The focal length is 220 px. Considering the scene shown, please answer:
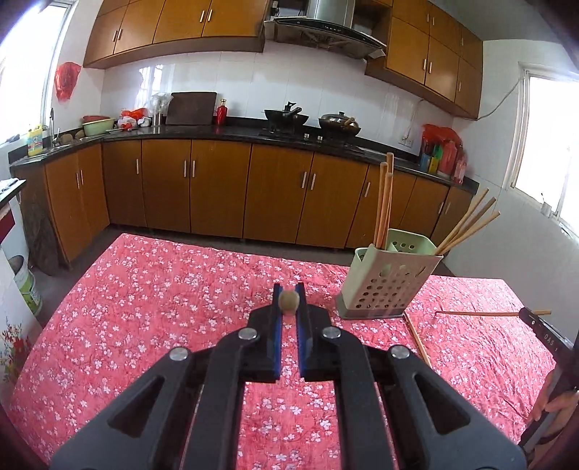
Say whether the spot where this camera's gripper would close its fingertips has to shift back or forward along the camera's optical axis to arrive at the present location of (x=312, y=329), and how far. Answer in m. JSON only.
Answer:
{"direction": "back", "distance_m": 0.047}

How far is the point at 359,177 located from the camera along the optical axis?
140.8 cm

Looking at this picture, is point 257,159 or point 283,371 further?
point 257,159

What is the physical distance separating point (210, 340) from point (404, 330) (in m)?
0.322

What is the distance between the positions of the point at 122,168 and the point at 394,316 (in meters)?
1.751

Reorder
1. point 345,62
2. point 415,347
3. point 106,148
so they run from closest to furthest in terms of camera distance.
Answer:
point 415,347
point 106,148
point 345,62

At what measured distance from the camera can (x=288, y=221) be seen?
1.545 m

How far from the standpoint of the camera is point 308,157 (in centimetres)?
132.2

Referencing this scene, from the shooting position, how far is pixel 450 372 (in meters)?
0.247

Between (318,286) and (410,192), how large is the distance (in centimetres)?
143.9

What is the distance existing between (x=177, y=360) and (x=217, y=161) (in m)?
1.384

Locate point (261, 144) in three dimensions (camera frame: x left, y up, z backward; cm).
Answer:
(16.8, 55.5, -125.7)

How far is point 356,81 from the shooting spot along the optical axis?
5.042ft

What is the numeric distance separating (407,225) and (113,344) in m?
1.876

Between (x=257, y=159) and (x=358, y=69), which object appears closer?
(x=257, y=159)

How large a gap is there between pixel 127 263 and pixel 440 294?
69.0cm

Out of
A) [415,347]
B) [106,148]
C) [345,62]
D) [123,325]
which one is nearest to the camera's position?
[123,325]

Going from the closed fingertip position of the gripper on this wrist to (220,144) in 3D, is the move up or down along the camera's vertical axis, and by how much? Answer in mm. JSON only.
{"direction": "up", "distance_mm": 592}

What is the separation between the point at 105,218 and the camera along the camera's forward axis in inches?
52.76

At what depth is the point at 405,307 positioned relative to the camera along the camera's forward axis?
35.0 centimetres

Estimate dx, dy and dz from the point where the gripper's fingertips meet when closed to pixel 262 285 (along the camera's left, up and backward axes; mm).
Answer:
(46, -51, -254)

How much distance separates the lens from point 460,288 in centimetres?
46.9

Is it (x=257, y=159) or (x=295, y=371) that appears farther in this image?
(x=257, y=159)

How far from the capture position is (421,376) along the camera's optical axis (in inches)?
2.05

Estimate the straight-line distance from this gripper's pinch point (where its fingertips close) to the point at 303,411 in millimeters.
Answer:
185

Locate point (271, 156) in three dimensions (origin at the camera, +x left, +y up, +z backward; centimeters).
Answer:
(10.8, 49.2, -130.0)

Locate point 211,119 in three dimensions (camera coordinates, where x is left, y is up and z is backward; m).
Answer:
(0.635, 0.964, -1.576)
